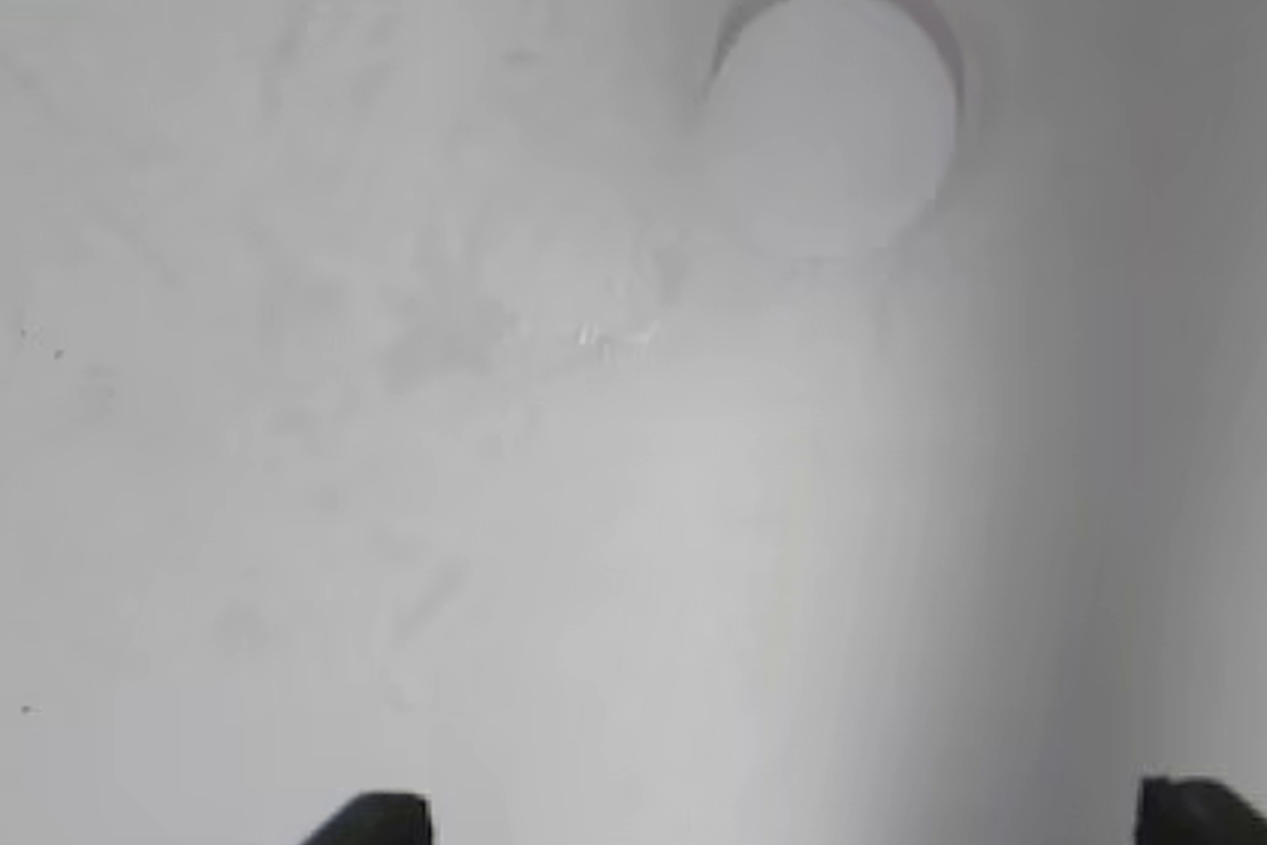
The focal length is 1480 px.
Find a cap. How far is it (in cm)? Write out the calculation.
Location: (837, 125)
Edge pixels: (704, 123), (957, 123)
Span in pixels = 957 - 704 = 253 px
Actual span ≈ 3.9 cm
Depth = focal length × actual span / span in pixels = 1480 × 3.9 / 253 = 22.8 cm
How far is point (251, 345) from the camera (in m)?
0.250
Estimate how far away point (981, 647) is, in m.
0.262
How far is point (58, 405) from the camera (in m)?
0.256
